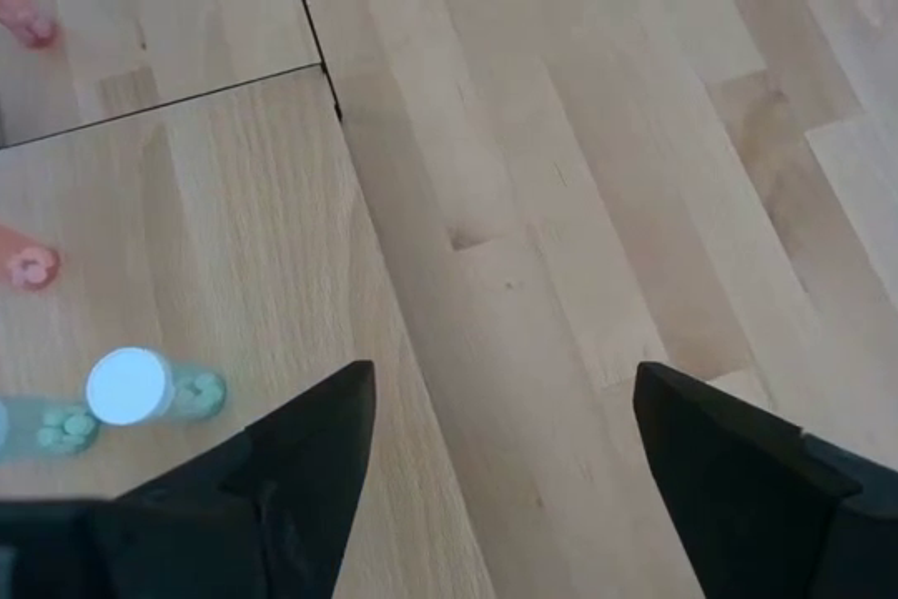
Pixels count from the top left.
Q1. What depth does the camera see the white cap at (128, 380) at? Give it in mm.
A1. ~184mm.

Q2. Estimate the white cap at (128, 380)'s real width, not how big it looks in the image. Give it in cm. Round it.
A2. ~3cm.

